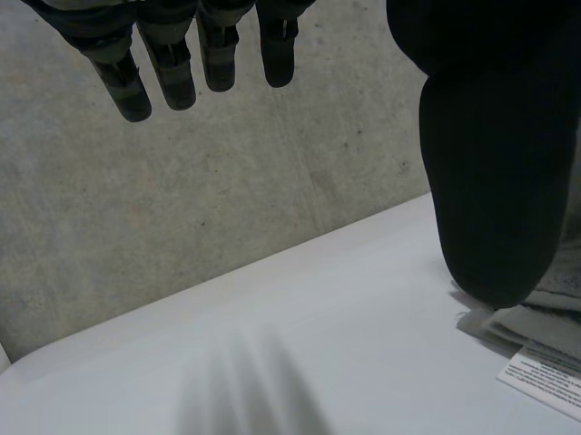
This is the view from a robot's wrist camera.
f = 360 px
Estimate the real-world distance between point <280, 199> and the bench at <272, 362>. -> ~39.5 centimetres
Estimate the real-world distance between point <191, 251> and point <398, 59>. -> ~55.1 centimetres
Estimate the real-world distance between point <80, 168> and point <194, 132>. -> ~19.2 centimetres
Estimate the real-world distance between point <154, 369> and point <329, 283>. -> ~22.0 centimetres
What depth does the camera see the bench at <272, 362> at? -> That's 30.9 centimetres.
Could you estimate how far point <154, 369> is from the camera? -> Close to 37.0 centimetres.
